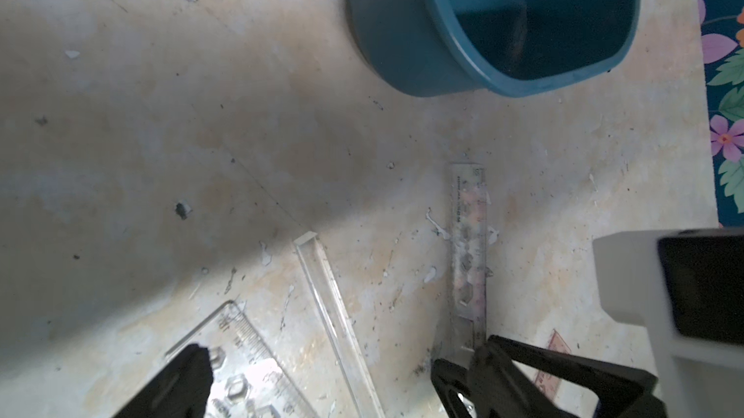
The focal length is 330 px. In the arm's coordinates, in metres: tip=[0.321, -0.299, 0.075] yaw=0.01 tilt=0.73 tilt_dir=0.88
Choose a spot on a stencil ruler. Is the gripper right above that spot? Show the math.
Stencil ruler: at (258, 407)
Where the gripper would land: (277, 300)
Gap right in the picture: about -0.007 m
Gap up in the picture: about -0.042 m
Picture right, in the arm's axes = (cos(yaw), sin(yaw)) = (cos(0.01), sin(0.01)) = (1.000, 0.010)
Picture up, in the arm's axes = (-sin(yaw), cos(yaw)) = (-0.010, 1.000)
Move = gap right * picture right + gap up * picture up = -0.007 * (1.000, 0.010) + (-0.042) * (-0.010, 1.000) = (-0.007, -0.042) m
Goal = tip + move = (0.321, -0.299) + (-0.007, -0.042) = (0.314, -0.341) m
Length of the move = sqrt((-0.007)^2 + (-0.042)^2) = 0.043 m
Lined up (within 0.02 m)? 0.043 >= 0.02, so no
